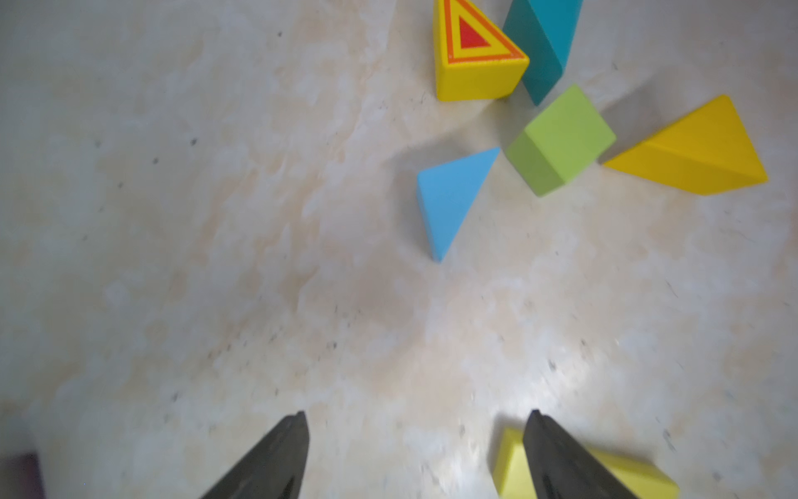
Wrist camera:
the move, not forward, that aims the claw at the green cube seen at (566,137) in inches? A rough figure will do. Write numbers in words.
three inches to the right and three inches up
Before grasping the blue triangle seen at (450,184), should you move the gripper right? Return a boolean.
true
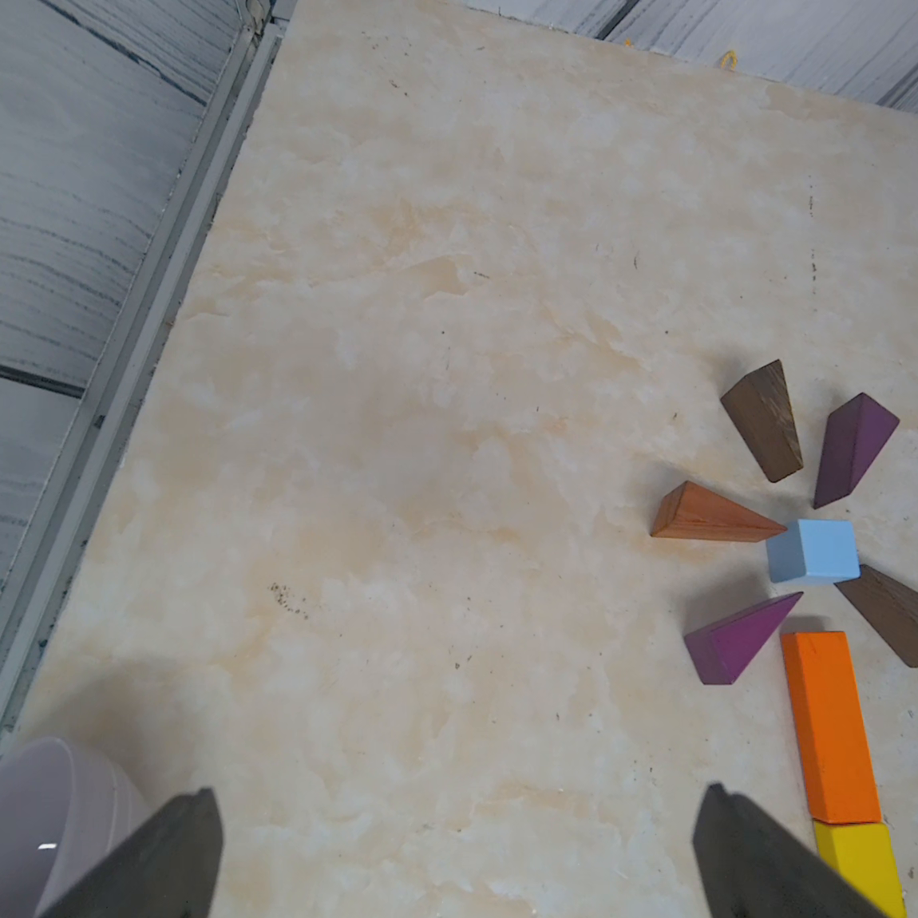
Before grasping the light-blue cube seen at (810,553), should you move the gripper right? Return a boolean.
true
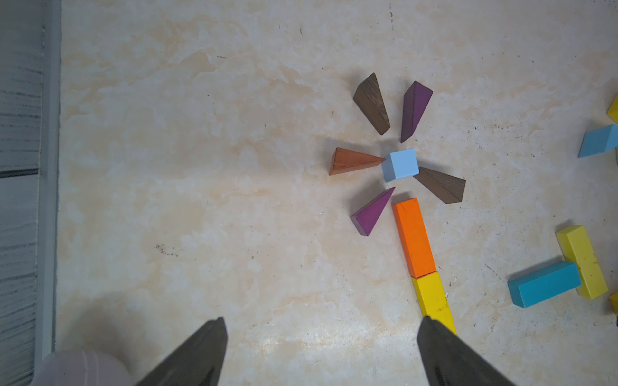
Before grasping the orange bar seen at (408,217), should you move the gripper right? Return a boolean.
true
